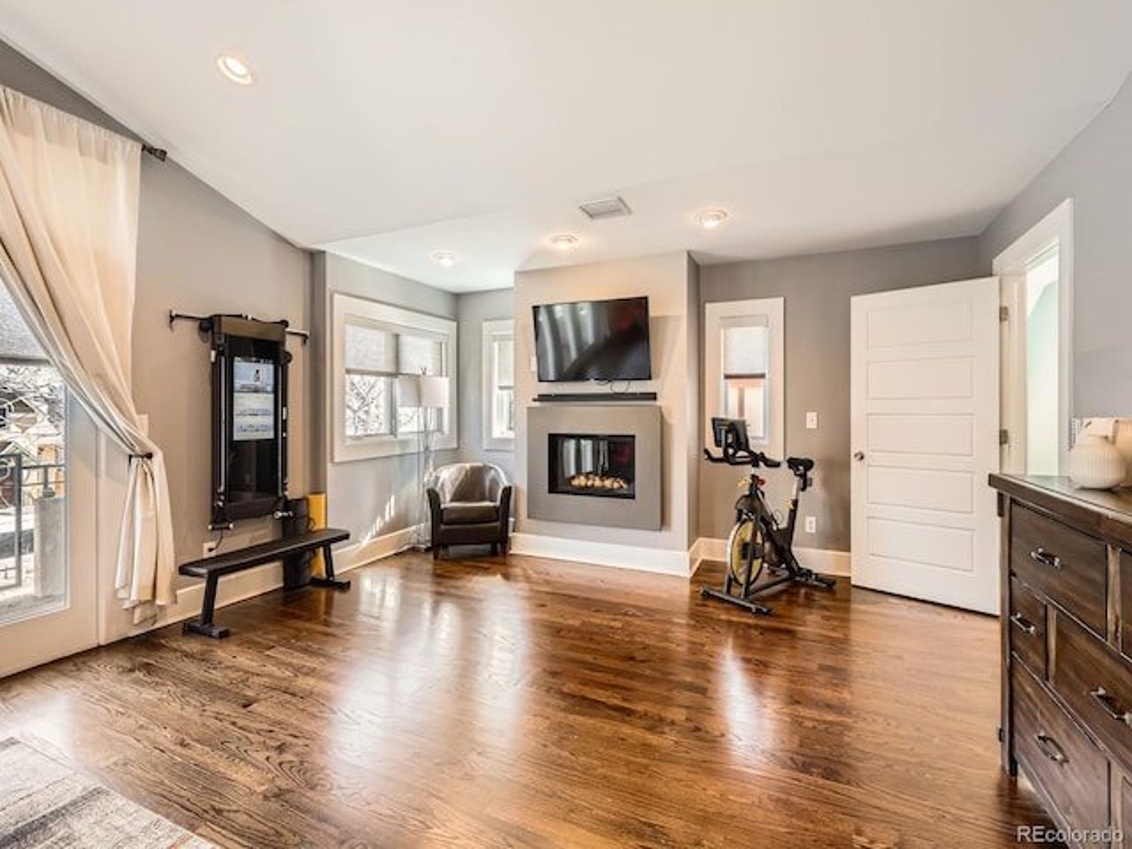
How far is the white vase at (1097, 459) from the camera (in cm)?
155.1
